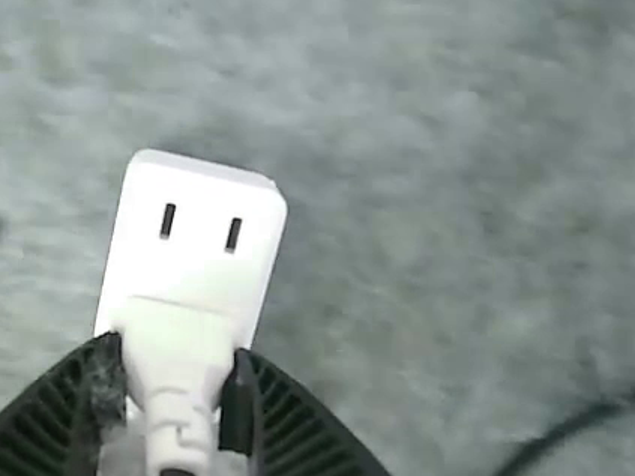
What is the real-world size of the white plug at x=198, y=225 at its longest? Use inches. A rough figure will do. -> approx. 2 inches
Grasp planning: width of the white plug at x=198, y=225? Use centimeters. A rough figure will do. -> approx. 3 centimeters
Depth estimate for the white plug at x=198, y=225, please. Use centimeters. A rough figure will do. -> approx. 12 centimeters
